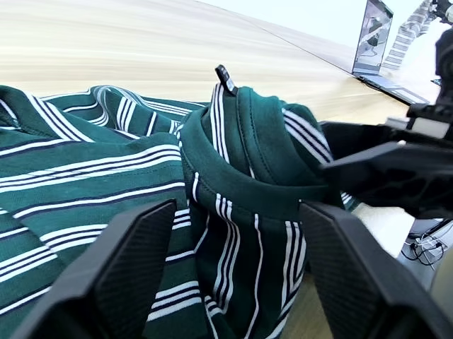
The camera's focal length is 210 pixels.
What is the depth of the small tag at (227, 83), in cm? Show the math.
Real size: about 1.9 cm
Edges: (218, 66), (233, 95)
Size in the image = sqrt((233 - 218)^2 + (95 - 66)^2) = 33 px
Distance = focal length * real size / size in the image = 210 * 1.9 / 33 = 12.1 cm
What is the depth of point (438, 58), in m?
0.115
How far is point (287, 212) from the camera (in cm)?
11.2
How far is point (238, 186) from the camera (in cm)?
11.5
